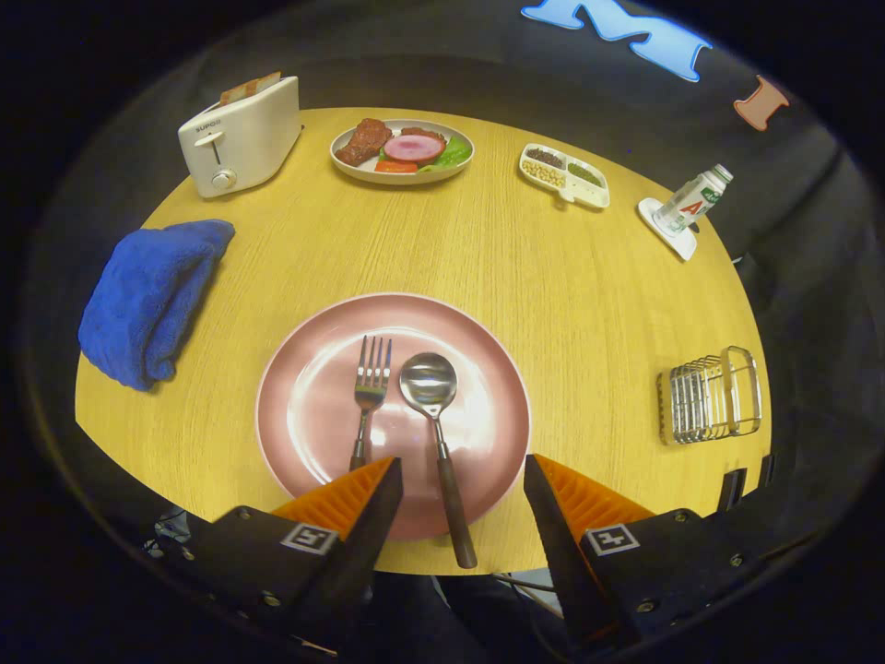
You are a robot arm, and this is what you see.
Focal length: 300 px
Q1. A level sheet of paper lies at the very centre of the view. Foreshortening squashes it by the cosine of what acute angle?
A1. around 23°

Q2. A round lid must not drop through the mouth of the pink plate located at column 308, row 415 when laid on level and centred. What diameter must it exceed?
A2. around 19 cm

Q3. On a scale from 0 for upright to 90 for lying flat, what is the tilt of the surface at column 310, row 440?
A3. around 83°

